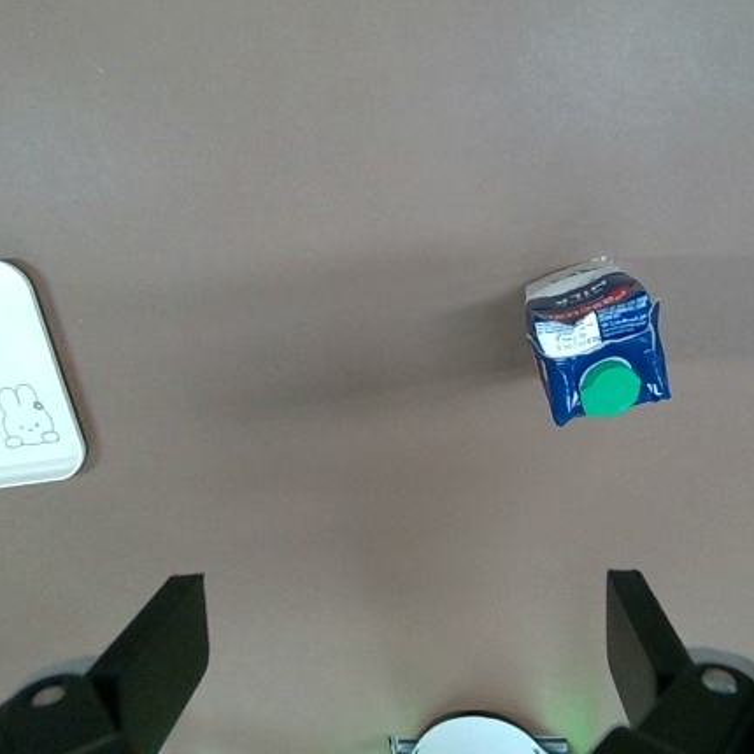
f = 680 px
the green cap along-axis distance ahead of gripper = 21.4 cm.
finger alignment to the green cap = Right 10.0 cm and up 0.7 cm.
